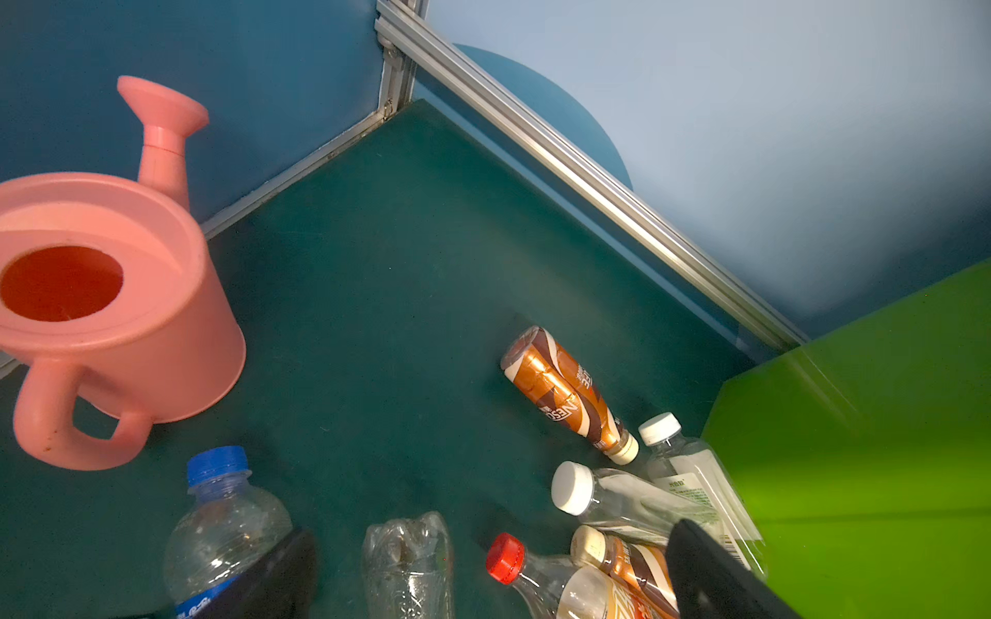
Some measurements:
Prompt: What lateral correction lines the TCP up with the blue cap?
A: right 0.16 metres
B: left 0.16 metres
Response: B

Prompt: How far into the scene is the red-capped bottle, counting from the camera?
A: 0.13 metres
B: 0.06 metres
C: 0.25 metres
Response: C

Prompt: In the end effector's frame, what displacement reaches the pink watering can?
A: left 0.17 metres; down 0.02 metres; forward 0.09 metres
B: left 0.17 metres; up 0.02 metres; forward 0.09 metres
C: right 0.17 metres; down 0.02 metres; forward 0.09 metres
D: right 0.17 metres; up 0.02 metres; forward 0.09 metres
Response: B

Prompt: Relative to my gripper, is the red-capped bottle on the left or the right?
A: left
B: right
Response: B

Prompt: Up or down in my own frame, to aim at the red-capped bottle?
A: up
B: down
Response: B

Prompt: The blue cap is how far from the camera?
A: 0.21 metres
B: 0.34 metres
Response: A

